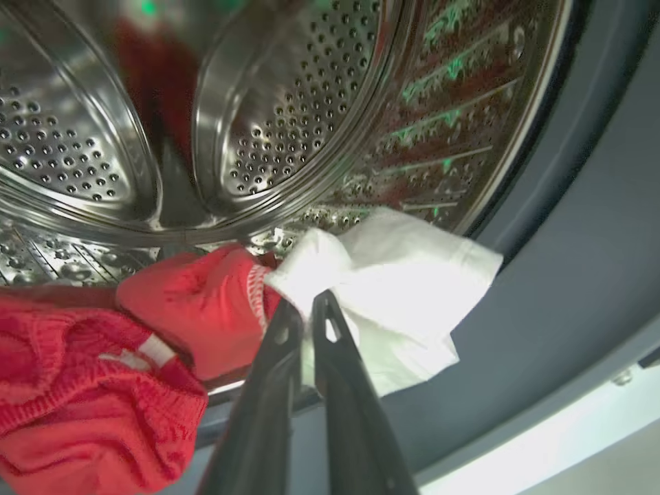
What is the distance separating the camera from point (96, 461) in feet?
0.444

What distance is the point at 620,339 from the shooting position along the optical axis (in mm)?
102

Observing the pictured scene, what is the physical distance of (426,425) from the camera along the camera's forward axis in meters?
0.155

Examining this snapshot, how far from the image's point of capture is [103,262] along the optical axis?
32.6cm

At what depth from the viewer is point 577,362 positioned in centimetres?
11.1

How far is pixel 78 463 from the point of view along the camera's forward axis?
132mm

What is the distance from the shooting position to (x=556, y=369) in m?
0.117

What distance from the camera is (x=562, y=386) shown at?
0.114 meters
